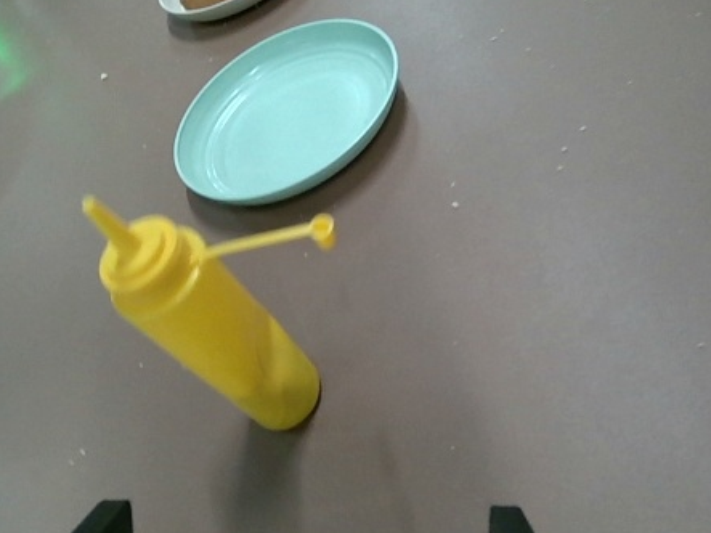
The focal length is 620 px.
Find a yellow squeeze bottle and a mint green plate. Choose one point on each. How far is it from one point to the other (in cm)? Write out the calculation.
Yellow squeeze bottle: pixel (169, 283), depth ≈ 24.4 cm
Mint green plate: pixel (283, 117), depth ≈ 51.5 cm
Offset across the image ≈ 14.2 cm
Depth offset = 51.5 - 24.4 = 27.1 cm
Straight-line distance = √(offset across the image² + depth offset²) = √(14.2² + 27.1²) = 30.6 cm
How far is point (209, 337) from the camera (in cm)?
27.1
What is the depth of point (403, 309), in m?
0.374
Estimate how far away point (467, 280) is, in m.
0.368
